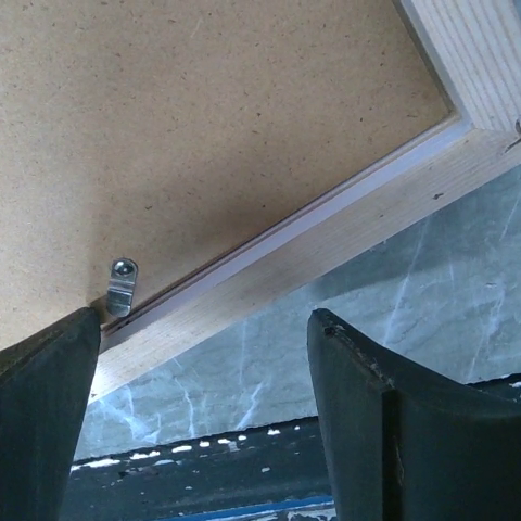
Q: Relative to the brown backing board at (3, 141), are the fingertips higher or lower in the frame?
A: lower
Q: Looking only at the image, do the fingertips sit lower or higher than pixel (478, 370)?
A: higher
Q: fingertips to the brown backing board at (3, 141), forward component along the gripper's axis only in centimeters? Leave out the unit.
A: 1.9
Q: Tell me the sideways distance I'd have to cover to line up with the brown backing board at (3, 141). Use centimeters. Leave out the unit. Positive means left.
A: 5.0
